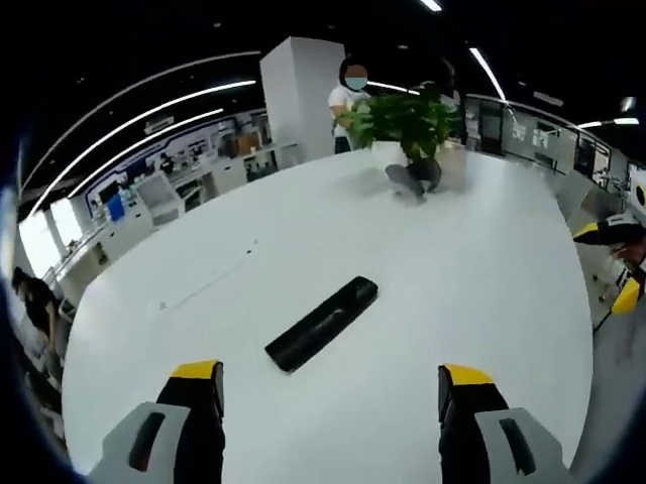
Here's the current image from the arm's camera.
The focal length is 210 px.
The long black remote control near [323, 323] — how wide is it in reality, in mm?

40 millimetres

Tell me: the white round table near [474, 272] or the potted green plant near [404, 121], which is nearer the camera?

the white round table

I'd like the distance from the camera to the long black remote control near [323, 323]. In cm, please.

22.8 centimetres

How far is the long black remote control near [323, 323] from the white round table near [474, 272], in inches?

9.0 inches

